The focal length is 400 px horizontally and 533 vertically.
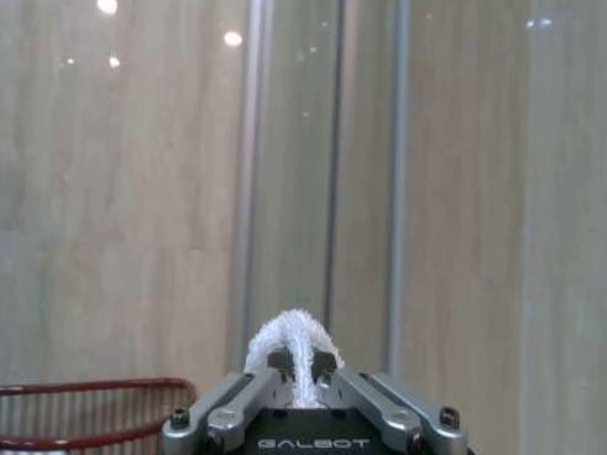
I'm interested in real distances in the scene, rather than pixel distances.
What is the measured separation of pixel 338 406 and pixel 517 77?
130.0 cm

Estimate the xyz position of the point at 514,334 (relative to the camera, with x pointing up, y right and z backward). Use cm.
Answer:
(-22.8, 59.7, -116.8)

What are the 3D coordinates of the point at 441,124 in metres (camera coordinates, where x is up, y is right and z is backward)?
(0.210, 0.375, -1.115)

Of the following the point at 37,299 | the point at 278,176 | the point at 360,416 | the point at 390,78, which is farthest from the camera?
the point at 390,78

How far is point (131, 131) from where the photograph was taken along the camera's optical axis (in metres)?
0.794

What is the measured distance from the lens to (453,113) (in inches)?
44.61

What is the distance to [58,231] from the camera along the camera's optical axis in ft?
2.411

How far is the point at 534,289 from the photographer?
114.0cm

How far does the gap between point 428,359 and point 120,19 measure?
37.06 inches

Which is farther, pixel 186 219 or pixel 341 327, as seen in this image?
pixel 341 327

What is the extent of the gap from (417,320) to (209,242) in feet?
1.829

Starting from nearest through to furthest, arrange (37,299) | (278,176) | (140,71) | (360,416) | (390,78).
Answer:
1. (360,416)
2. (37,299)
3. (140,71)
4. (278,176)
5. (390,78)

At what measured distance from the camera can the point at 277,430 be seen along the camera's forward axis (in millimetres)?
142

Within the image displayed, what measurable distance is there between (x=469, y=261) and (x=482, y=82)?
1.280ft

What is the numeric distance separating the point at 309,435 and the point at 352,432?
1.5cm

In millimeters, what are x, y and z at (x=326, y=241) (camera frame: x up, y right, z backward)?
(-25, 55, -959)

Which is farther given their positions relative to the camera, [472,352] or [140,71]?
[472,352]

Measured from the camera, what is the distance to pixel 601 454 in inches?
37.83

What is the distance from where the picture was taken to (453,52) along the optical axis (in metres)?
1.143

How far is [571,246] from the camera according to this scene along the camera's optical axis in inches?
42.13

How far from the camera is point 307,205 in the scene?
0.944m

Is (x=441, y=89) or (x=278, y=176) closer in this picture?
(x=278, y=176)

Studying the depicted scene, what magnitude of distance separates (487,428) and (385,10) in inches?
35.11
